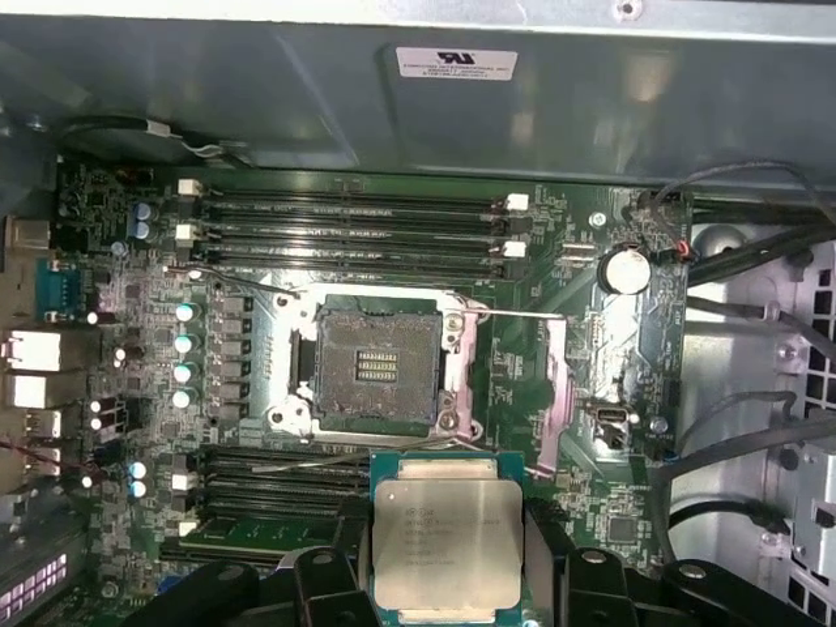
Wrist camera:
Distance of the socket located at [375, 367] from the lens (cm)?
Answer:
Roughly 24.7 cm.
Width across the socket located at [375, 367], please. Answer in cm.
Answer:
Roughly 5.8 cm.
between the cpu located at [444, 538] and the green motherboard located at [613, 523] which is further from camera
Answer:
The green motherboard.
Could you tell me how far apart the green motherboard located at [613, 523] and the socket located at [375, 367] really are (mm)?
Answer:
Roughly 137 mm.
